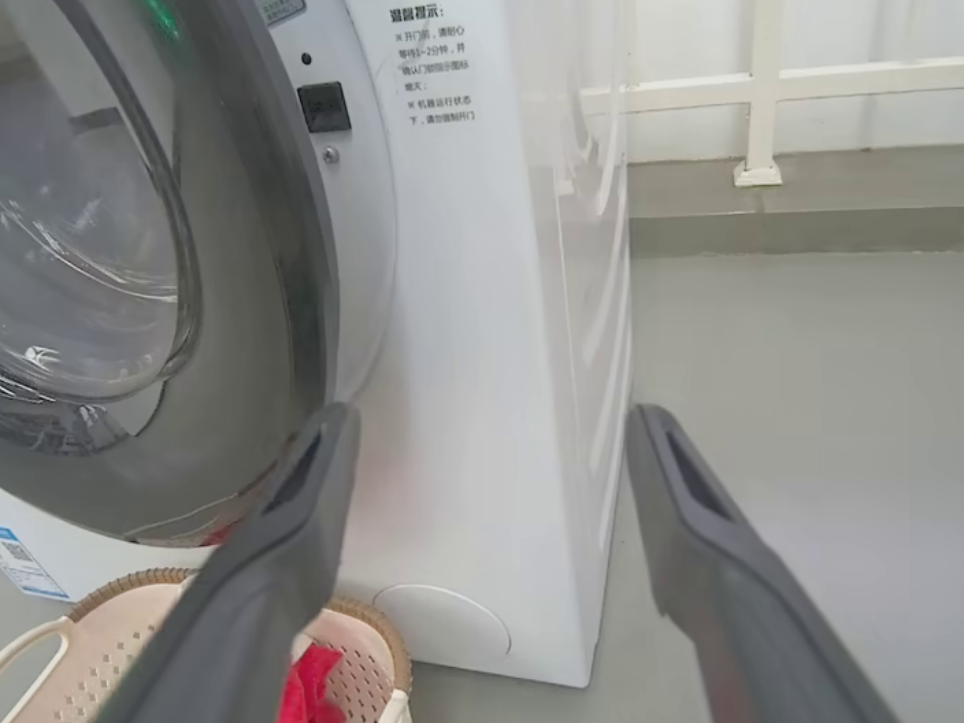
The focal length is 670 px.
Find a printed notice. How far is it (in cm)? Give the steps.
Pixel: (432, 39)
Edge pixels: (399, 69), (468, 59)
Span in the image = √((468 − 399)² + (69 − 59)²) = 70 px
Physical span ≈ 3.1 cm
Depth = focal length × physical span / span in the image = 670 × 3.1 / 70 = 29.7 cm
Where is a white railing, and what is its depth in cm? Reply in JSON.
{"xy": [863, 84], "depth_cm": 108.9}
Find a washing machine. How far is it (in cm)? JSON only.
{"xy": [175, 25], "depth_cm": 25.1}
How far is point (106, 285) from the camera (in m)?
0.465
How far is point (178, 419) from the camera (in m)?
0.409
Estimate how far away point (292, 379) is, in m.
0.350
